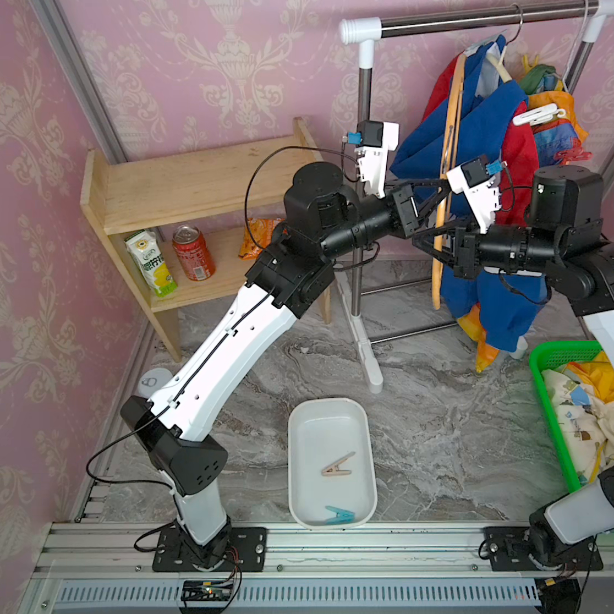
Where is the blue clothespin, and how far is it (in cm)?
(340, 516), 78.7 cm
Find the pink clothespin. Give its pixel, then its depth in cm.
(332, 469), 83.6 cm
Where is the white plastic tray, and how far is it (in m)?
(332, 461), 0.852 m
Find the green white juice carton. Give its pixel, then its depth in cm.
(144, 246), 77.2 cm
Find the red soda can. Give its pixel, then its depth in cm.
(192, 250), 81.9 cm
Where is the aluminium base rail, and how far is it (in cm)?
(360, 569), 74.9 cm
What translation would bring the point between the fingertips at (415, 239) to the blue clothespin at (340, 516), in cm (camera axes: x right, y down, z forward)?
-10.9, 50.8, 18.8
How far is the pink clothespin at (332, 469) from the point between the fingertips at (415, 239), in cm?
51.3
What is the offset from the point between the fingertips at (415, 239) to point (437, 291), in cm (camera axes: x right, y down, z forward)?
4.0, 7.5, 3.0
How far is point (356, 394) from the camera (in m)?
0.954
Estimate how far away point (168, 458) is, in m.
0.416
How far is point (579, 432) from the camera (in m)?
0.821
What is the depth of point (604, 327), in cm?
43.0
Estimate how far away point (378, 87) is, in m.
0.874
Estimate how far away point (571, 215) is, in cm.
44.3
